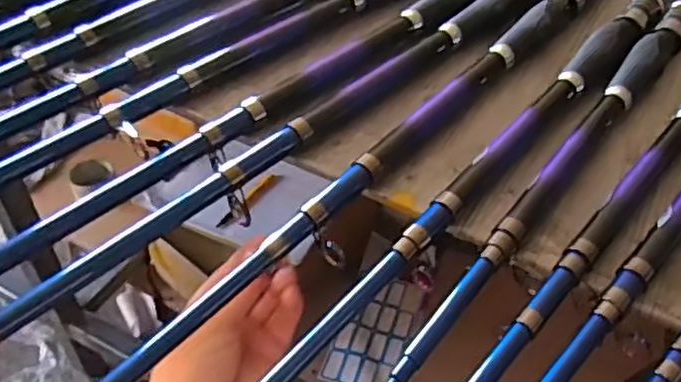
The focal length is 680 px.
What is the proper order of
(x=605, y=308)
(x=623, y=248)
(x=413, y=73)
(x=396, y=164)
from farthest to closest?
(x=413, y=73) > (x=396, y=164) > (x=623, y=248) > (x=605, y=308)

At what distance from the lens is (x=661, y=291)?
39.1 centimetres

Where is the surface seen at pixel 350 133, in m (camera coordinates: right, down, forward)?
(0.008, -0.041, 0.486)

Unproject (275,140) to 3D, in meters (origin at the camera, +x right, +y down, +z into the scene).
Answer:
(-0.042, -0.034, 0.456)

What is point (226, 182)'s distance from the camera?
436 millimetres

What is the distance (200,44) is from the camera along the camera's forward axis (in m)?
0.548

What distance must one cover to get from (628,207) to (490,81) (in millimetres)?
162

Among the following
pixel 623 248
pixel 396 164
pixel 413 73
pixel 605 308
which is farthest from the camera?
pixel 413 73

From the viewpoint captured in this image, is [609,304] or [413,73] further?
[413,73]

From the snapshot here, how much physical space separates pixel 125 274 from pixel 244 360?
2.590 ft

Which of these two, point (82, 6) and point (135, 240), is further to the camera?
point (82, 6)

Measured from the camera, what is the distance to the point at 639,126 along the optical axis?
1.614 feet

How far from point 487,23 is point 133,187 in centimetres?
30.9

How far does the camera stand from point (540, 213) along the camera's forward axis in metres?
0.425

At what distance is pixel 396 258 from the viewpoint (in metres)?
0.392

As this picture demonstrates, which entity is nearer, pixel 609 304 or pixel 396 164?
pixel 609 304

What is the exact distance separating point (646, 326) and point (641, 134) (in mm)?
172

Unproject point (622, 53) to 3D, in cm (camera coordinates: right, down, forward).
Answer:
(22.7, -11.1, 52.3)

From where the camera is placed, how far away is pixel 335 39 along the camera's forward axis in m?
0.557

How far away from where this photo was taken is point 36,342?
4.187ft

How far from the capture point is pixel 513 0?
0.574 m

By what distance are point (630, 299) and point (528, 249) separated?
0.067 m

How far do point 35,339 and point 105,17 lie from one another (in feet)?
2.948
